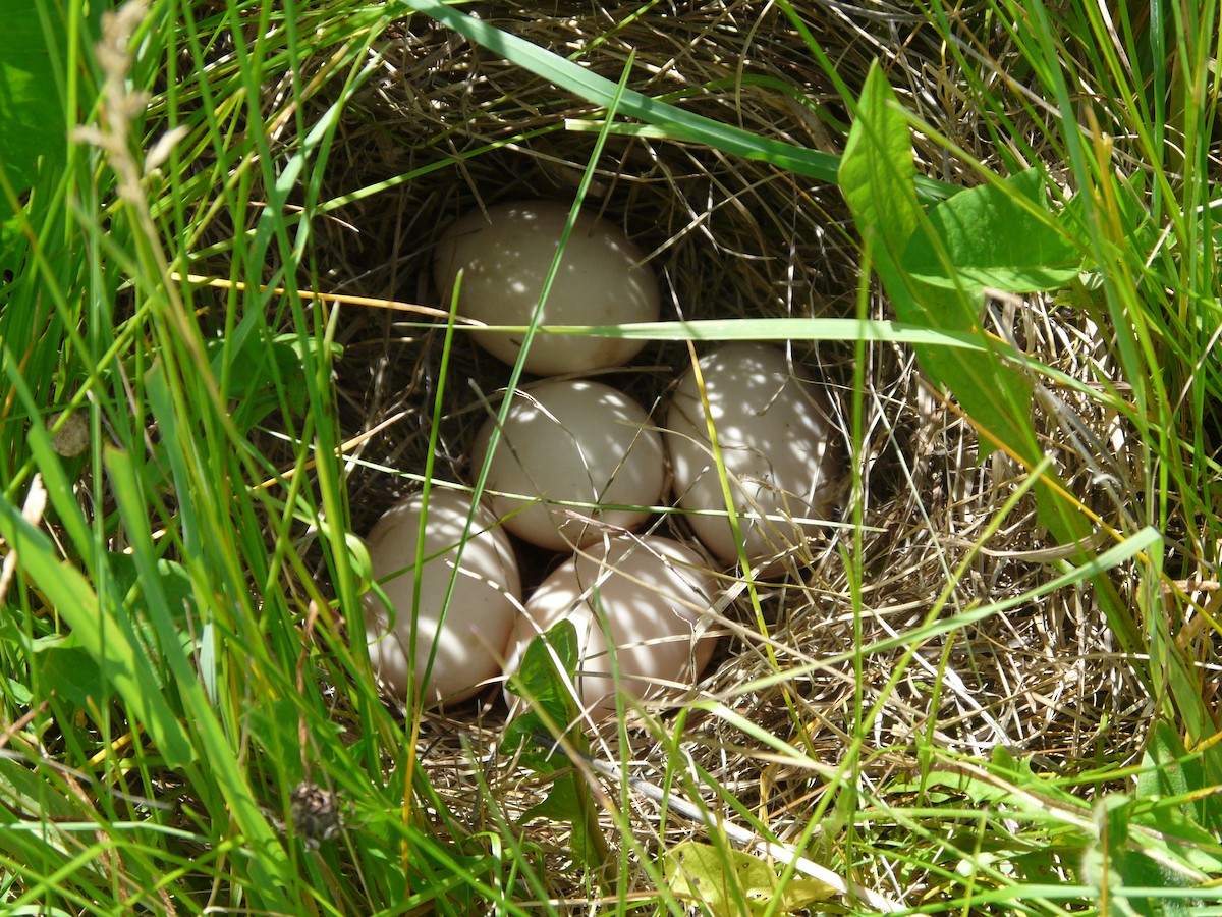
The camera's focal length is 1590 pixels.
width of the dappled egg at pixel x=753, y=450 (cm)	4.2
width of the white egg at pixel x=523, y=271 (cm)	4.3
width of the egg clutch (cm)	11.1
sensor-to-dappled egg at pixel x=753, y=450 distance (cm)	39.3
